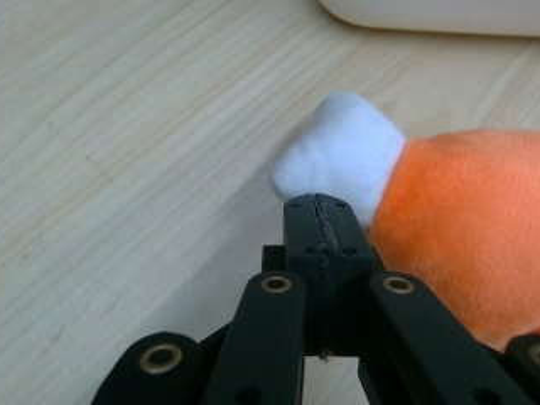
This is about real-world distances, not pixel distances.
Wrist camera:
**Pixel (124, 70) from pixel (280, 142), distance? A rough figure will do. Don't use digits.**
Eighty-two millimetres

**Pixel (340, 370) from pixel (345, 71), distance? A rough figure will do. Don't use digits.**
One hundred twenty-five millimetres

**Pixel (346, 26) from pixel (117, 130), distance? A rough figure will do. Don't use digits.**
One hundred eighteen millimetres

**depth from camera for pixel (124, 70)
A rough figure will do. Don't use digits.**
One hundred seventy-one millimetres

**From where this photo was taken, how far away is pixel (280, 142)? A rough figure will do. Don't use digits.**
One hundred fifty-four millimetres

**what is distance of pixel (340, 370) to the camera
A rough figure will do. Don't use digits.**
One hundred nineteen millimetres

